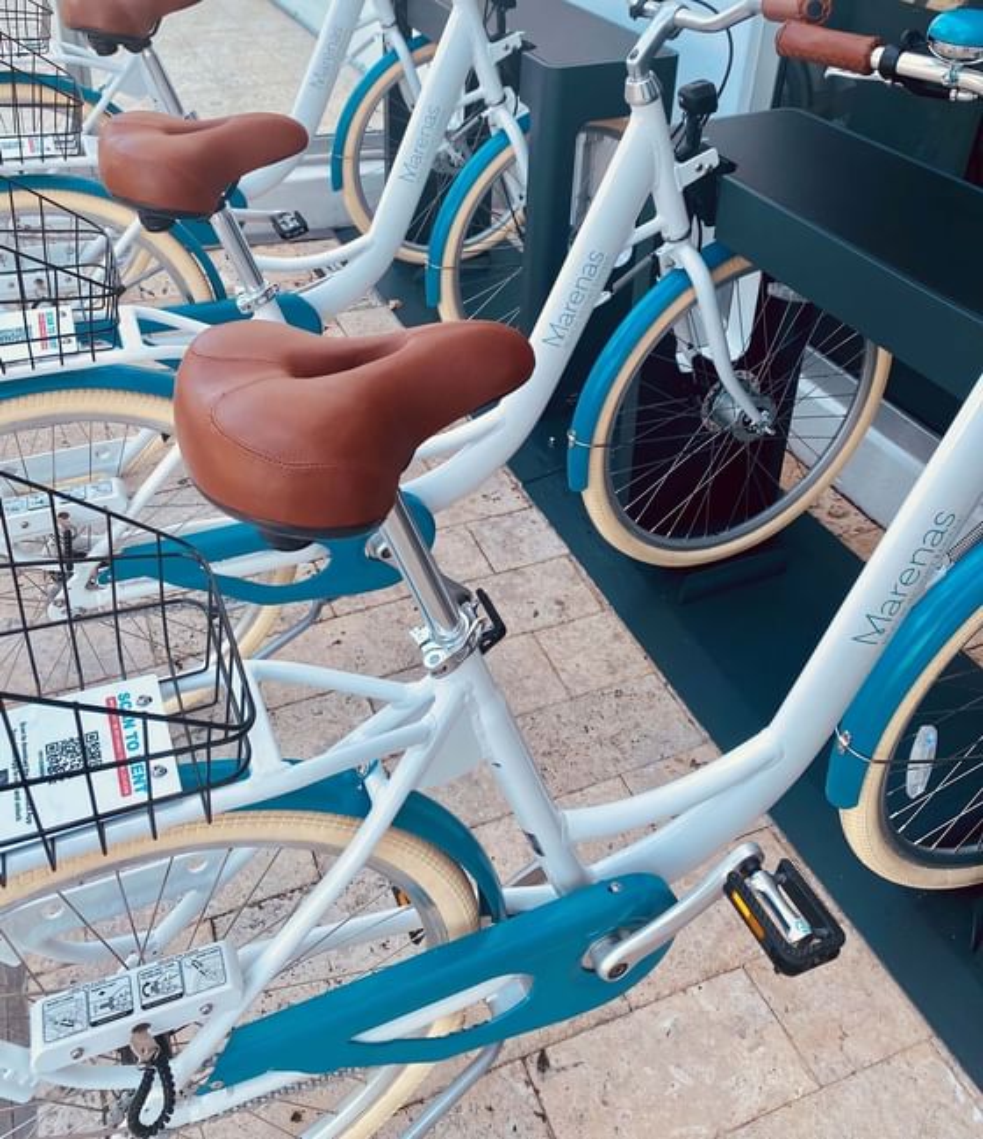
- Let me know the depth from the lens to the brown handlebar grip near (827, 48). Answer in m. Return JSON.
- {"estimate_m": 2.17}
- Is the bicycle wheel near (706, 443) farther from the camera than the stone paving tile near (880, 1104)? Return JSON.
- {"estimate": true}
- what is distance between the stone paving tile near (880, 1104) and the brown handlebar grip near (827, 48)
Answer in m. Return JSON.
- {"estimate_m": 1.45}
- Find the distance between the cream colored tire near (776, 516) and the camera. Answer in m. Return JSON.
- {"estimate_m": 3.24}
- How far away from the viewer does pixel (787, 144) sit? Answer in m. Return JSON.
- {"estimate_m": 2.79}
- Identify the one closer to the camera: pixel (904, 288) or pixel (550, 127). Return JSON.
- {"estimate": "pixel (904, 288)"}
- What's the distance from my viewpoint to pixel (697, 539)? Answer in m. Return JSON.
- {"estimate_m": 3.22}
